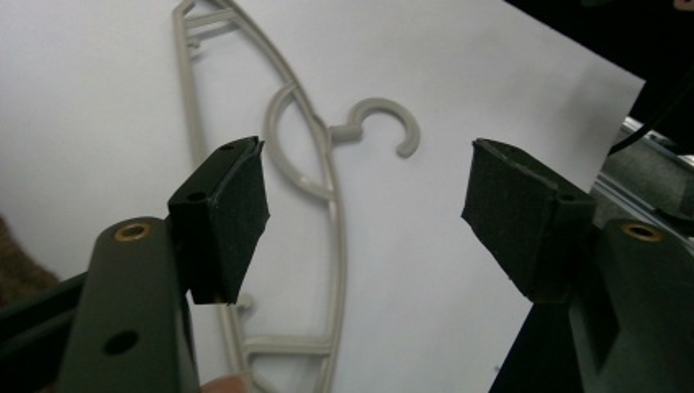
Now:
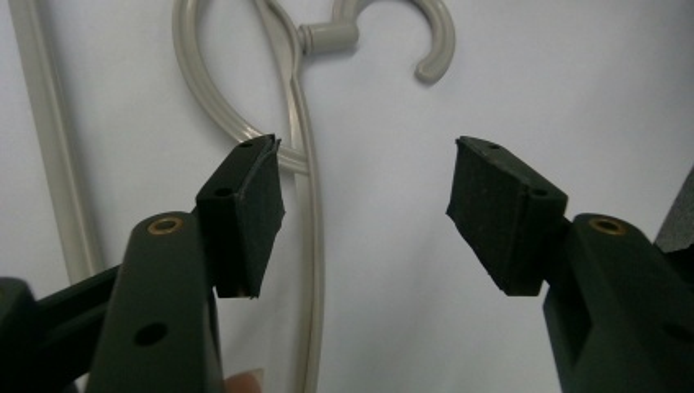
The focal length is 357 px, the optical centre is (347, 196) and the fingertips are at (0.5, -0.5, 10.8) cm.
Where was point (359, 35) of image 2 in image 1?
[363, 131]
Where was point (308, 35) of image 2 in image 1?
[335, 131]
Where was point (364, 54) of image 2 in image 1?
[366, 142]
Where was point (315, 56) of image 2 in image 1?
[338, 143]
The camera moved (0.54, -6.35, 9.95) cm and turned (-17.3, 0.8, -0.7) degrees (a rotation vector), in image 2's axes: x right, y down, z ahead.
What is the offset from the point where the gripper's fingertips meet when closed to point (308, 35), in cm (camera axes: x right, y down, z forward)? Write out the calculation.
Same point in image 1: (335, 131)
Lens distortion: small
Corrected for the turn = (335, 131) rotated by (17.3, -0.8, 0.7) degrees = (330, 9)
Parallax in y = 9 - 35 = -26 px
Pixels from centre = 9 - 196 = -187 px
Depth = (focal length * move down - pixels from centre * move ahead) / parallax = (357 * (-6.35) - (-187) * 9.95) / (-26) = (-2266.95 - (-1860.65)) / (-26) = -406.3 / (-26) = 15.6 cm
Right of the camera = (x - centre x) * depth / focal length = (308 - 347) * 15.6 / 357 = -1.7 cm
Down from the camera = (y - centre y) * depth / focal length = (35 - 196) * 15.6 / 357 = -7.0 cm
From the fingertips = (right, down, depth) - fingertips = (-1.7, -7.0, 15.6) - (0.5, -0.5, 10.8) = (-2.2, -6.5, 4.8) cm
Would the fingertips close on that exact spot? no
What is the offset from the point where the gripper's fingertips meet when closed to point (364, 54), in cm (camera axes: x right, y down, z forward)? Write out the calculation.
Same point in image 1: (366, 142)
Lens distortion: small
Corrected for the turn = (366, 142) rotated by (17.3, -0.8, 0.7) degrees = (364, 23)
Parallax in y = 23 - 54 = -31 px
Pixels from centre = 23 - 196 = -173 px
Depth = (focal length * move down - pixels from centre * move ahead) / parallax = (357 * (-6.35) - (-173) * 9.95) / (-31) = (-2266.95 - (-1721.35)) / (-31) = -545.6 / (-31) = 17.6 cm
Right of the camera = (x - centre x) * depth / focal length = (364 - 347) * 17.6 / 357 = 0.8 cm
Down from the camera = (y - centre y) * depth / focal length = (54 - 196) * 17.6 / 357 = -7.0 cm
From the fingertips = (right, down, depth) - fingertips = (0.8, -7.0, 17.6) - (0.5, -0.5, 10.8) = (0.3, -6.5, 6.8) cm
Would the fingertips close on that exact spot? no
